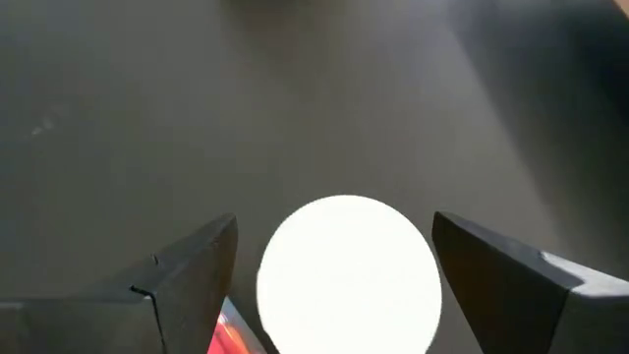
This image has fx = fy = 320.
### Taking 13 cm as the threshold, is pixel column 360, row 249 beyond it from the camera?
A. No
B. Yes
A. No

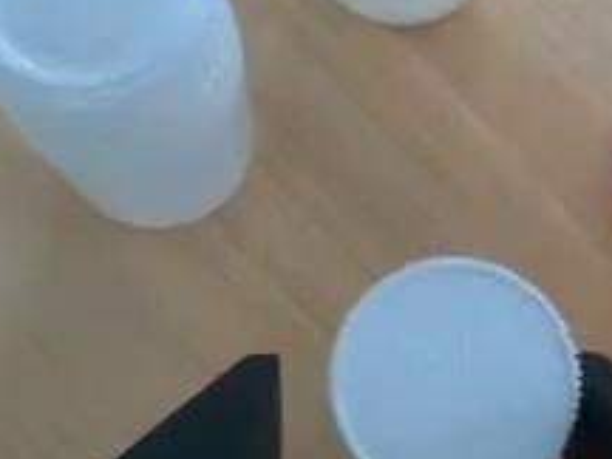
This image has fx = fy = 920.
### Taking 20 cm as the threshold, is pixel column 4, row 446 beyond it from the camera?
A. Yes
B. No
B. No

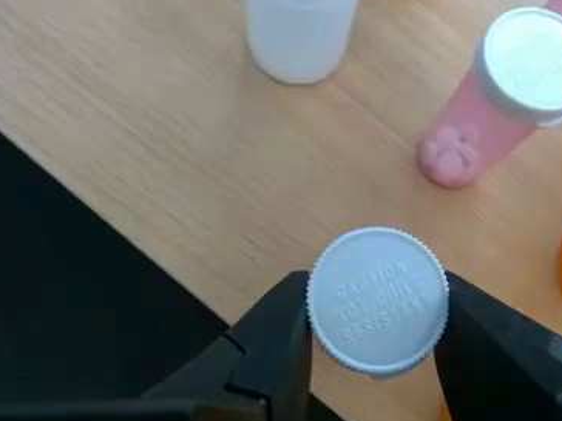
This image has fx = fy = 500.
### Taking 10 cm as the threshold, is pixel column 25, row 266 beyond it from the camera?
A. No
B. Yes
B. Yes

